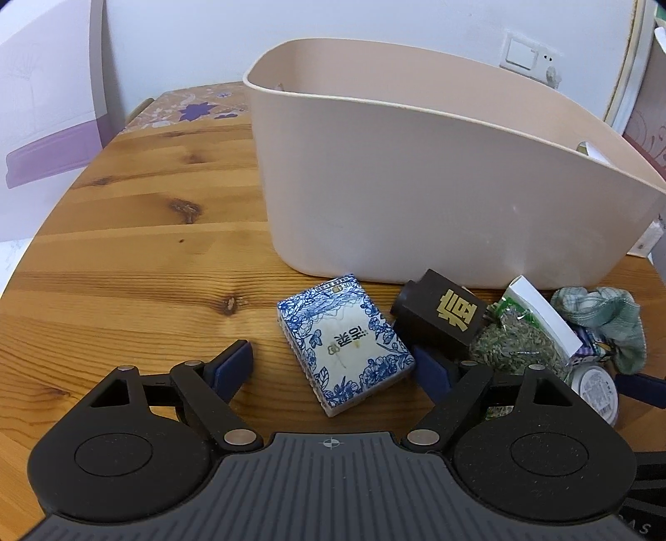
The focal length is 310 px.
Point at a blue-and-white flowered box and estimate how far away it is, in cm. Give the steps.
Pixel: (350, 353)
Edge pixels: (299, 362), (383, 317)
Apparent span = √((383 - 299)² + (362 - 317)²) = 95 px
Real span ≈ 4.6 cm
Distance from the camera = focal length × real span / apparent span = 310 × 4.6 / 95 = 15.0 cm
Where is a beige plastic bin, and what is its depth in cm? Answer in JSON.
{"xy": [401, 160], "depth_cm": 11.2}
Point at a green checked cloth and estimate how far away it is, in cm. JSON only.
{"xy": [581, 308], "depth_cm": 13.8}
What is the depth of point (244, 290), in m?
0.19
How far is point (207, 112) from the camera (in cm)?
38.0
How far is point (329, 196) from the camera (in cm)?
13.3
